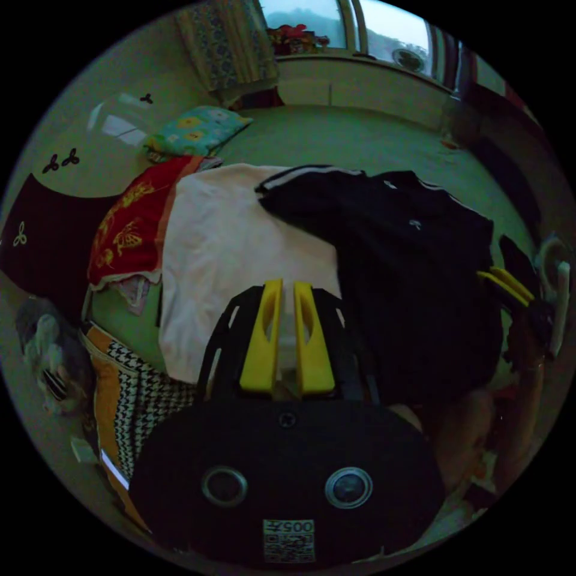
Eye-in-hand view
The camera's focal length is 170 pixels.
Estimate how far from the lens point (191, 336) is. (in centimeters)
23.6 cm
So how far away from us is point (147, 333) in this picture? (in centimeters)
41.2 cm
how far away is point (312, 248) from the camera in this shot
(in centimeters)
30.7 cm
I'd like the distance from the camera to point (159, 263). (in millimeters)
455 mm
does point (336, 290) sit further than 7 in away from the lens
yes
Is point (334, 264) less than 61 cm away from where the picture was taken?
yes
